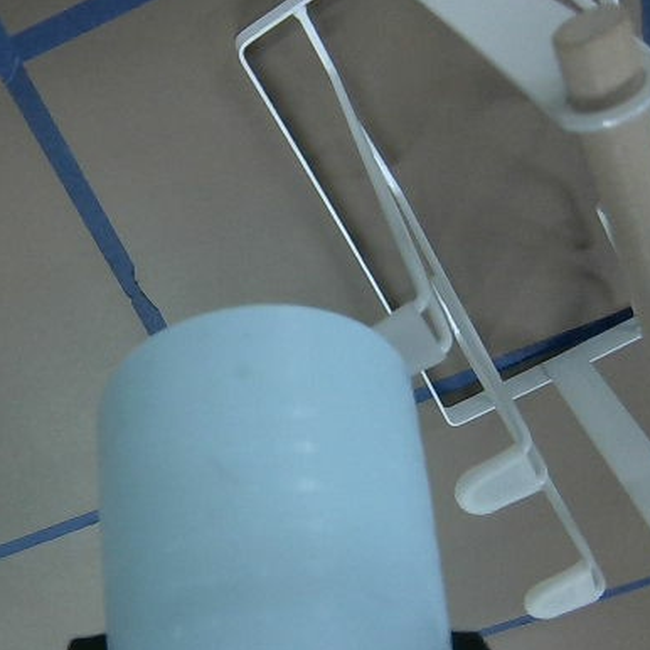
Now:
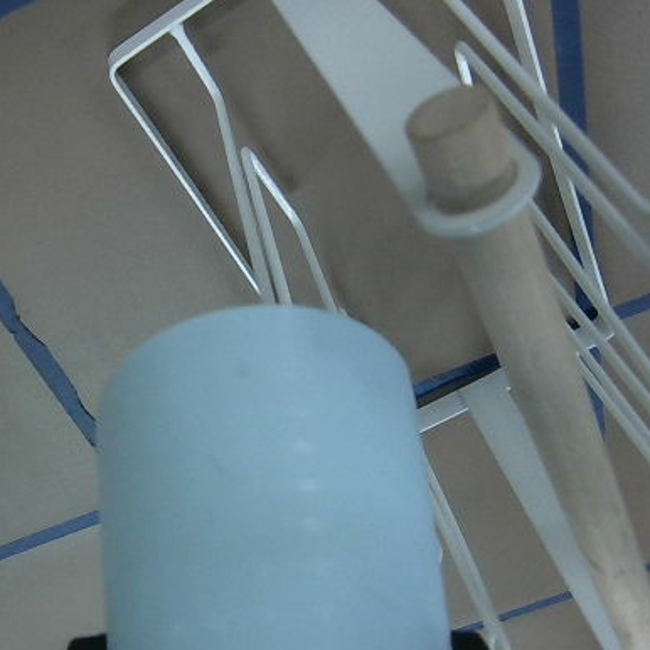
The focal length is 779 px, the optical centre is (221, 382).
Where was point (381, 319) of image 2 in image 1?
[471, 290]
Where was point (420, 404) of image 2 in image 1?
[505, 377]
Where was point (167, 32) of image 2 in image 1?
[291, 14]
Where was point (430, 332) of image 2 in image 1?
[517, 305]
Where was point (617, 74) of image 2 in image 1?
out of view
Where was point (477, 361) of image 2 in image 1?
[559, 335]
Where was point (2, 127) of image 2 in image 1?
[138, 103]
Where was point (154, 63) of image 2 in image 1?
[276, 44]
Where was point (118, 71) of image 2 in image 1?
[245, 50]
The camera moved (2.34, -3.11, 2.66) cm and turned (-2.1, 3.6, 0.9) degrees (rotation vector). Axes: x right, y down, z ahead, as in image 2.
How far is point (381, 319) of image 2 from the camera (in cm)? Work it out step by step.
Match in image 1: (471, 290)
Lens distortion: small
With the camera's turn undone = (471, 290) rotated by (2.1, -3.6, -0.9) degrees = (417, 259)
Disparity in y = 259 - 319 = -60 px
Pixels from centre = 259 - 382 = -123 px
Depth = (focal length · move down - pixels from centre · move ahead) / disparity = (779 · (-3.11) - (-123) · 2.66) / (-60) = (-2422.69 - (-327.18)) / (-60) = -2095.51 / (-60) = 34.9 cm
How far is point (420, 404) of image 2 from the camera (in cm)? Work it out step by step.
Match in image 1: (505, 377)
Lens distortion: small
With the camera's turn undone = (505, 377) rotated by (2.1, -3.6, -0.9) degrees = (451, 345)
Disparity in y = 345 - 404 = -59 px
Pixels from centre = 345 - 382 = -37 px
Depth = (focal length · move down - pixels from centre · move ahead) / disparity = (779 · (-3.11) - (-37) · 2.66) / (-59) = (-2422.69 - (-98.42)) / (-59) = -2324.27 / (-59) = 39.4 cm
